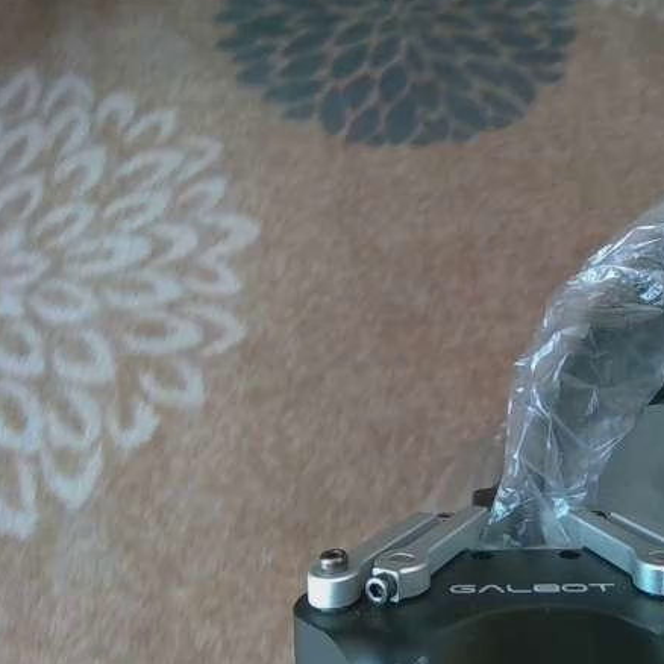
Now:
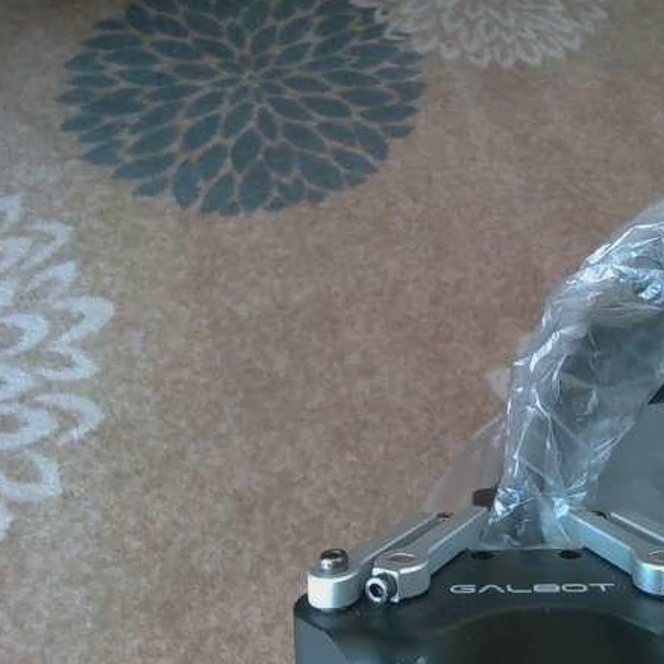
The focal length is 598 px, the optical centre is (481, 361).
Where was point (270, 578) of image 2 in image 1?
[401, 512]
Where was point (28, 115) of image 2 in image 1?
[185, 32]
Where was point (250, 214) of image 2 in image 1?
[395, 147]
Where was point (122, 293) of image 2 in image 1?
[267, 214]
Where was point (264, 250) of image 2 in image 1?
[408, 185]
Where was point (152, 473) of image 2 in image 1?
[291, 394]
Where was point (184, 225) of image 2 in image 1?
[330, 152]
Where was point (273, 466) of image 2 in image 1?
[408, 401]
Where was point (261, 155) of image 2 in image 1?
[408, 89]
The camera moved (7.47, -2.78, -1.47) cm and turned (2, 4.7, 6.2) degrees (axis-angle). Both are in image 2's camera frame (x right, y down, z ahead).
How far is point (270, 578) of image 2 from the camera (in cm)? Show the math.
Match in image 1: (401, 512)
Lens distortion: small
With the camera's turn undone = (401, 512) rotated by (-2, -4.7, -6.2) degrees = (368, 547)
Shift in x = 368 - 270 = 98 px
Pixels from centre = 368 - 481 = -113 px
Depth = (focal length * move right - pixels from centre * move ahead) / shift = (598 * 7.47 - (-113) * (-1.47)) / 98 = (4467.06 - 166.11) / 98 = 4300.95 / 98 = 43.9 cm
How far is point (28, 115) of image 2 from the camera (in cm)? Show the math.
Match in image 1: (185, 32)
Lens distortion: small
With the camera's turn undone = (185, 32) rotated by (-2, -4.7, -6.2) degrees = (93, 81)
Shift in x = 93 - 28 = 65 px
Pixels from centre = 93 - 481 = -388 px
Depth = (focal length * move right - pixels from centre * move ahead) / shift = (598 * 7.47 - (-388) * (-1.47)) / 65 = (4467.06 - 570.36) / 65 = 3896.7 / 65 = 59.9 cm
